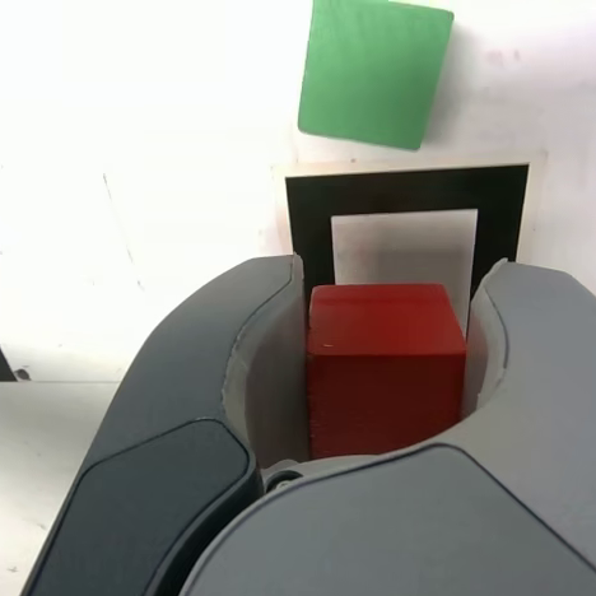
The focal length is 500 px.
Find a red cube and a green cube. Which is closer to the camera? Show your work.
Red cube: at (385, 343), depth ≈ 12.4 cm
Green cube: at (376, 51), depth ≈ 14.4 cm
Depths: 12.4 < 14.4
Closer to the camera: red cube
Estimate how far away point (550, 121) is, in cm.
18.6
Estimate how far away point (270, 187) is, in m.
0.211
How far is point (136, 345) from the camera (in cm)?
26.3
